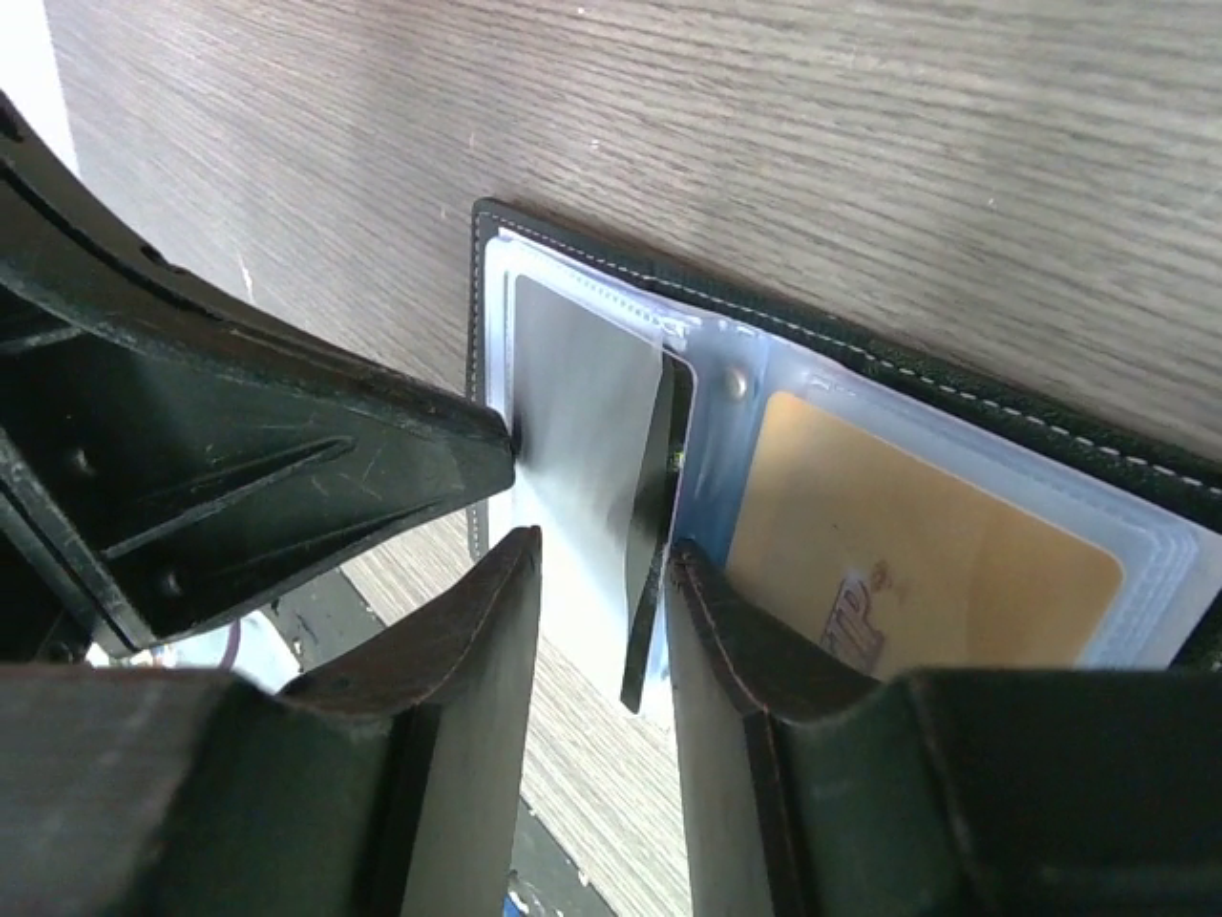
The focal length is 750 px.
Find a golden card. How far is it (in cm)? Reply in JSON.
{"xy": [871, 549], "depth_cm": 11.5}
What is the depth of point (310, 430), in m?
0.147
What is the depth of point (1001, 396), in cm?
9.9
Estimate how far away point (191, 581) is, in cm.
15.2
